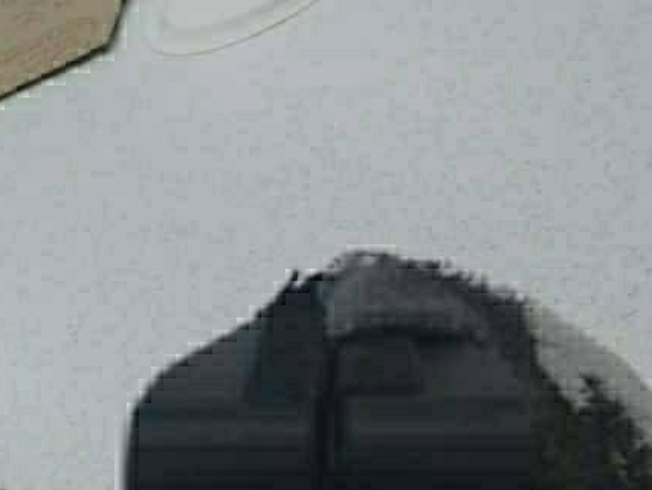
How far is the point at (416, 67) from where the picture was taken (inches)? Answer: About 22.6 in from the camera.
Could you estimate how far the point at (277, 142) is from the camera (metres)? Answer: I'd estimate 0.584 m.
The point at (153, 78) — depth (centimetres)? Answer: 73.6 cm.
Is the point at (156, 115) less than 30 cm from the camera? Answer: no
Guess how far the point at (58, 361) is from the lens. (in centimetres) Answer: It's 52.1 cm away.
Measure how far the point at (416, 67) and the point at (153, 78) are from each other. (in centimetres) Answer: Around 24.3 cm, point to point.
